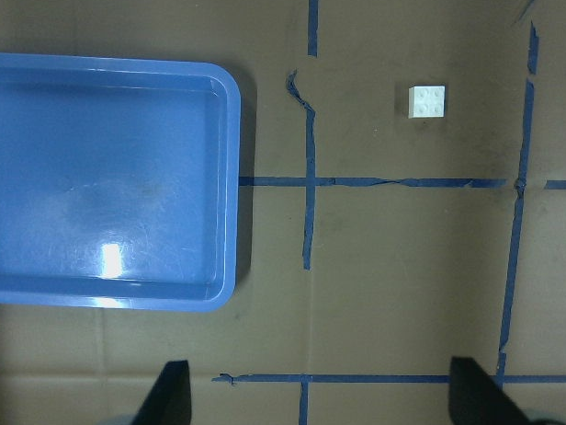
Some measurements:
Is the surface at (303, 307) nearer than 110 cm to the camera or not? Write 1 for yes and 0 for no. 1
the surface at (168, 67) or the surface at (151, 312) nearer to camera the surface at (168, 67)
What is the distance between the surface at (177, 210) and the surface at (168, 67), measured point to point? roughly 15.3 cm
